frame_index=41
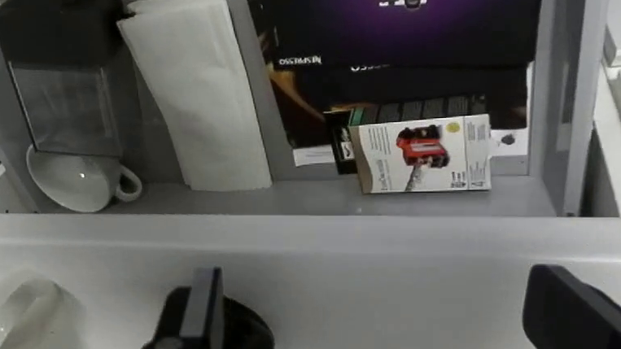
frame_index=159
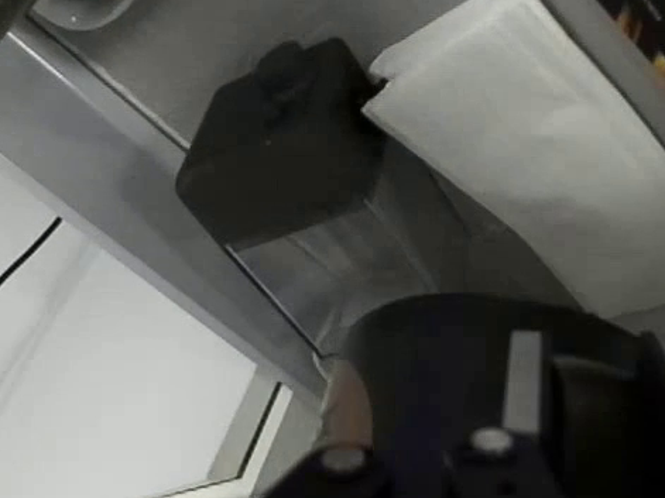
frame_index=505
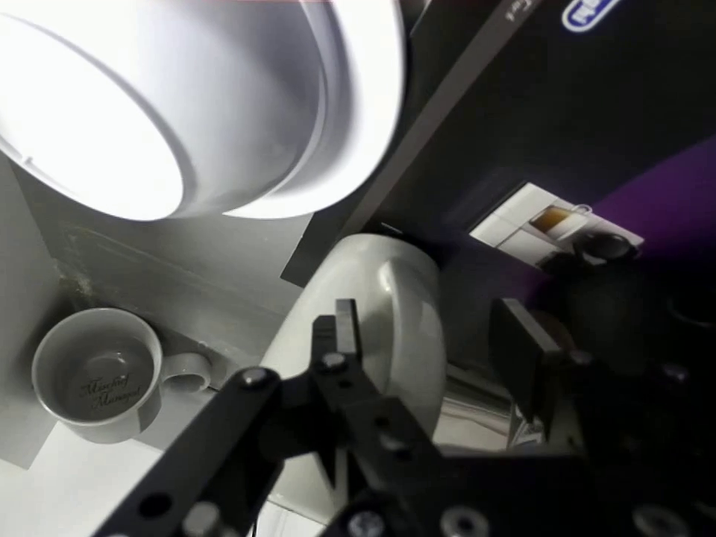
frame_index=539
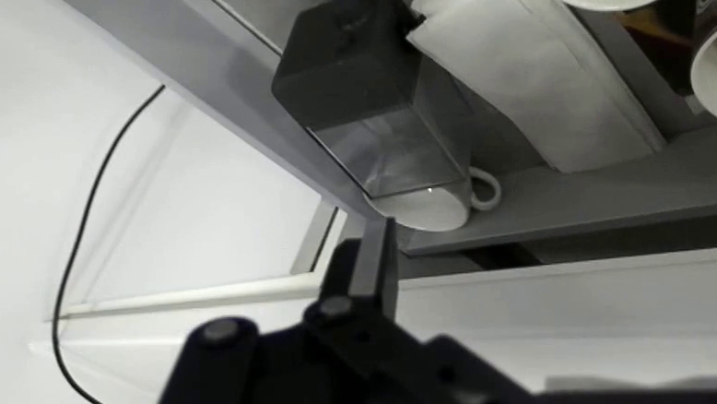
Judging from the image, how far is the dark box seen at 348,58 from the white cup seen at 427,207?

The distance is about 21.9cm.

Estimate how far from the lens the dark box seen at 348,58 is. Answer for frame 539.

Maybe 39.0cm.

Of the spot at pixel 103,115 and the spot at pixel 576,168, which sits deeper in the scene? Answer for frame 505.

I think the spot at pixel 576,168.

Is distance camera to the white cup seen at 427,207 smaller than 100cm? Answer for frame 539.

yes

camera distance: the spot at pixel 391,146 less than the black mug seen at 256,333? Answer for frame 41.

no

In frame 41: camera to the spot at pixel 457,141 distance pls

I'd estimate 46.8cm.

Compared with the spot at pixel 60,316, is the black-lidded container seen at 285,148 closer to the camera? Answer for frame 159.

yes

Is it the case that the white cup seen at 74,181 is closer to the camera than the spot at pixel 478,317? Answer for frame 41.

no

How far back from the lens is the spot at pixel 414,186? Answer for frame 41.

The spot at pixel 414,186 sits about 50.7cm away.

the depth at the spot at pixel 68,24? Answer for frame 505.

Close to 10.6cm.

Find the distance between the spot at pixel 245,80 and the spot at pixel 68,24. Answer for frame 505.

Straight line: 4.0cm.

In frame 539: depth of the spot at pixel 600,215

Approximately 46.4cm.

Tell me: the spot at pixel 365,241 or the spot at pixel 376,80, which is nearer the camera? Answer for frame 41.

That's the spot at pixel 365,241.

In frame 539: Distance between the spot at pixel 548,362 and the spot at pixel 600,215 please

Roughly 15.1cm in a straight line.

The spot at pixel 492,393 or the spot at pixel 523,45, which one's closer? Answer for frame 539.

Looks like the spot at pixel 492,393.

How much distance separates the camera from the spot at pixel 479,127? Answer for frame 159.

It's about 44.9cm away.

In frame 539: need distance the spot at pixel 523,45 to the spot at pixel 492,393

About 34.2cm apart.

